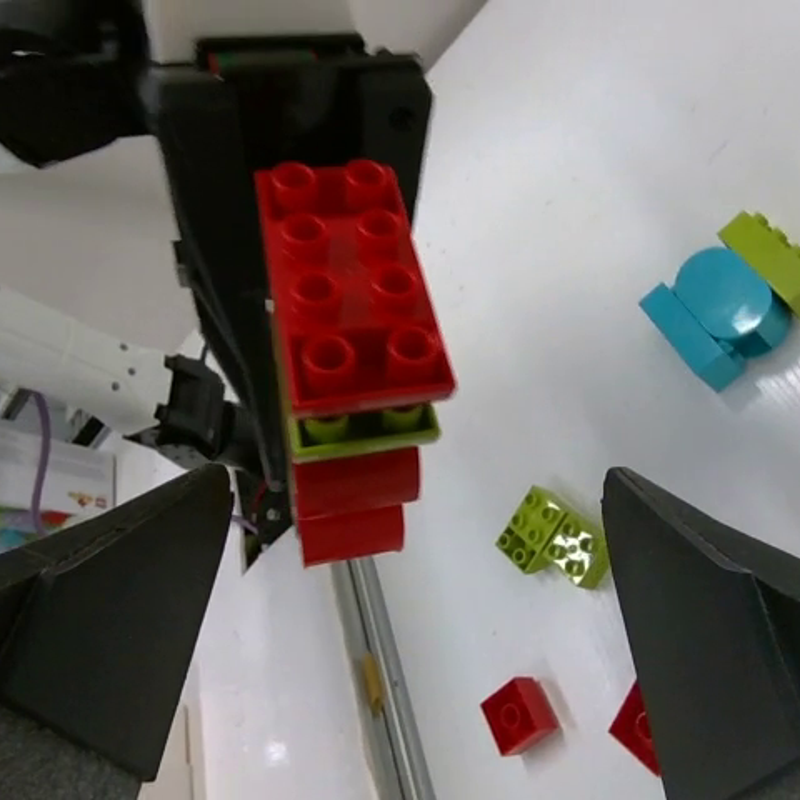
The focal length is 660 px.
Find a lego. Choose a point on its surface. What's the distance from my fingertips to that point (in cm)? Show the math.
Where the fingertips would meet: at (413, 479), depth ~ 14.9 cm
Lego: at (519, 715), depth ~ 37.1 cm
Forward = object depth - fingertip depth = 37.1 - 14.9 = 22.2 cm
Right of the fingertips ~ 5.1 cm
Down from the fingertips ~ 16.4 cm
Straight-line distance = sqrt(forward**2 + right**2 + down**2) = sqrt(22.2**2 + 5.1**2 + 16.4**2) = 28.1 cm
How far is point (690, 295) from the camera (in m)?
0.368
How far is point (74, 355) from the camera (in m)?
0.481
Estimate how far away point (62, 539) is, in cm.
9.7
